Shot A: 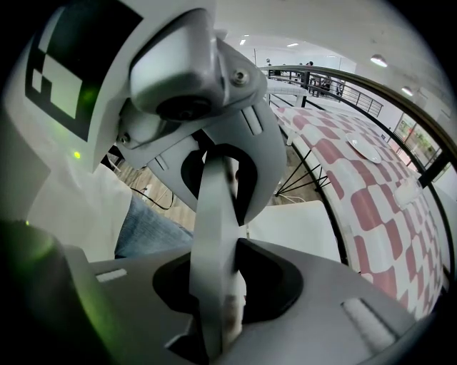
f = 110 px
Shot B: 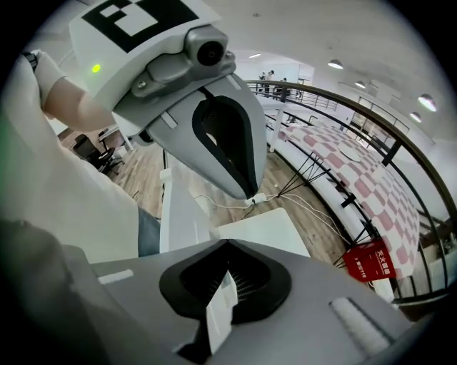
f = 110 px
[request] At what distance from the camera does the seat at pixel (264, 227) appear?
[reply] 0.510 meters.
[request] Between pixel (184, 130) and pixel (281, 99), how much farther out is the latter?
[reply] 1.094 meters.
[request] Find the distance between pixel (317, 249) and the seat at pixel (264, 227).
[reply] 0.731 meters.
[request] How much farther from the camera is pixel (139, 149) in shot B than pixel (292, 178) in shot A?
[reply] 1.103 meters.
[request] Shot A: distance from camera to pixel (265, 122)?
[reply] 0.062 meters.
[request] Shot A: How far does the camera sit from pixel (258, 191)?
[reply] 0.096 meters.
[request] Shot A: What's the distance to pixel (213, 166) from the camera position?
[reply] 0.077 meters.
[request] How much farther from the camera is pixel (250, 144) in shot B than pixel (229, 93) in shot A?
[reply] 0.058 meters.
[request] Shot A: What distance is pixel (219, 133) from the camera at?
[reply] 0.069 meters.
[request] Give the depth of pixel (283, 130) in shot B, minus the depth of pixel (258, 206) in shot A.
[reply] 0.498 meters.
